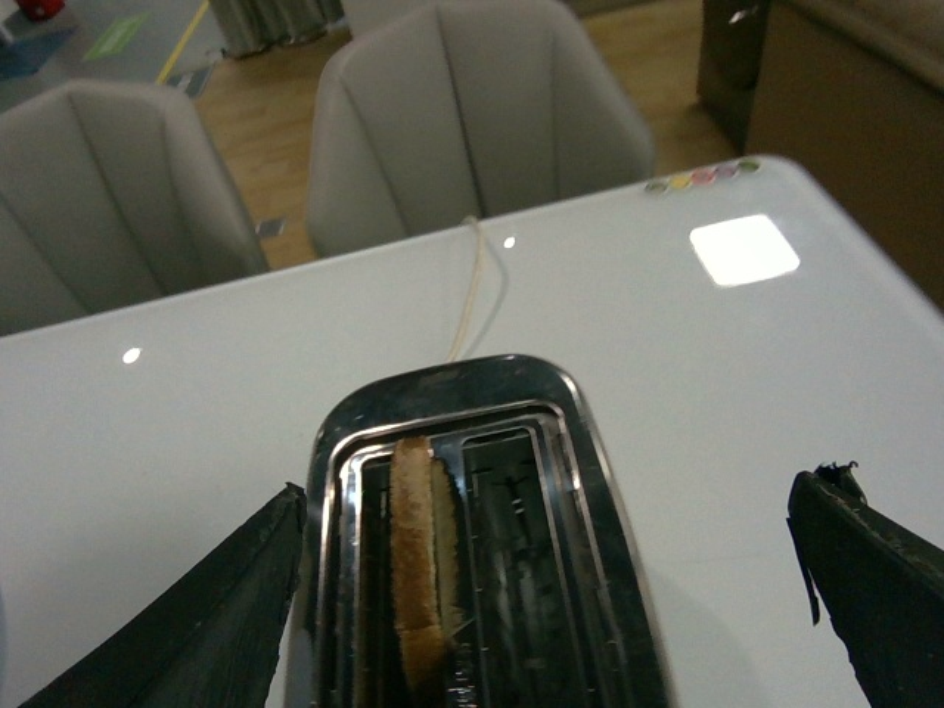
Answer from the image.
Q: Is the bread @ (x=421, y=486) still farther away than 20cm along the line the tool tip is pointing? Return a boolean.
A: False
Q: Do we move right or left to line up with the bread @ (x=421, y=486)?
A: left
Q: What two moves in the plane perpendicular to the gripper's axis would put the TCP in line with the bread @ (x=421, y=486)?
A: Left: 3.0cm, down: 9.8cm
